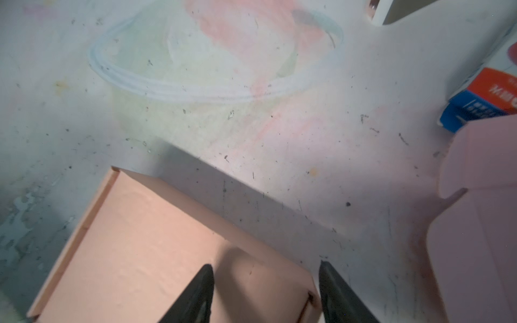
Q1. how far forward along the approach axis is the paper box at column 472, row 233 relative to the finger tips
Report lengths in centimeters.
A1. about 2.3 cm

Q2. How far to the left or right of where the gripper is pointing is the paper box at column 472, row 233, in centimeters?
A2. right by 13.5 cm

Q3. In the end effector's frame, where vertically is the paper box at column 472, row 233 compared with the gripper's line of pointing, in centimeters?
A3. up by 0.1 cm

